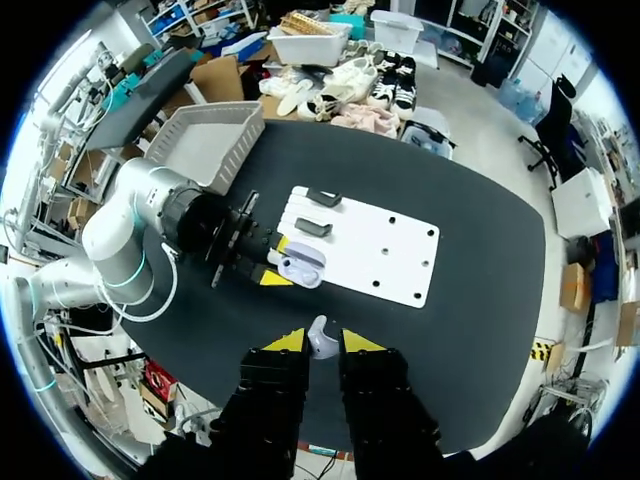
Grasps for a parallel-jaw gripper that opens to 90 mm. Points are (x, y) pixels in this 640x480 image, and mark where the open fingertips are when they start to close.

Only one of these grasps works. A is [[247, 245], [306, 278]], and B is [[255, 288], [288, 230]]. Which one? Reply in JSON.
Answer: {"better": "B", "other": "finger_hits_object"}

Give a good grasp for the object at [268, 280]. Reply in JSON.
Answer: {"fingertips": [[272, 297], [303, 237]]}

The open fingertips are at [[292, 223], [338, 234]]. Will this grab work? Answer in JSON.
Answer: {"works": true}

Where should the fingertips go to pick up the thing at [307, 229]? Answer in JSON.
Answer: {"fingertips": [[293, 229], [336, 230]]}

